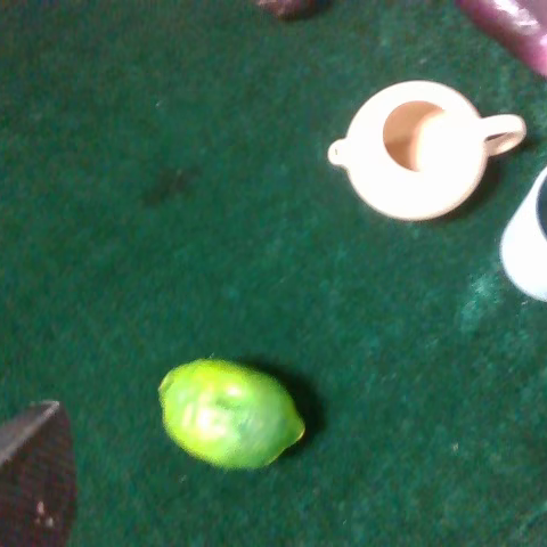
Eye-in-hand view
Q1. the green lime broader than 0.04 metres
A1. Yes

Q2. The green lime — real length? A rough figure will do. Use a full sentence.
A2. The span of the green lime along its longest direction is 0.09 metres.

